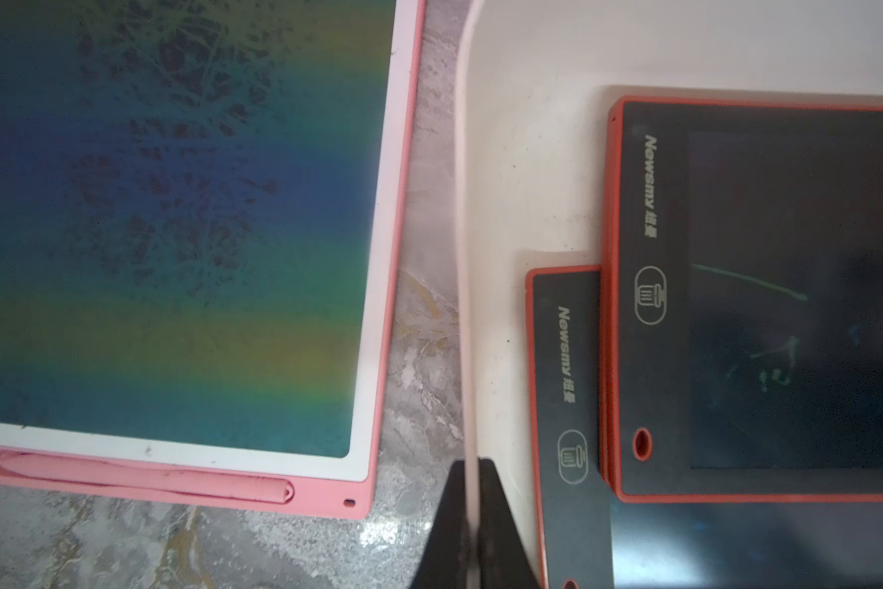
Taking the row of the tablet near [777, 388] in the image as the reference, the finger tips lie below it.
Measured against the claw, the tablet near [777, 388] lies right.
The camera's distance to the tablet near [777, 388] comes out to 133 mm.
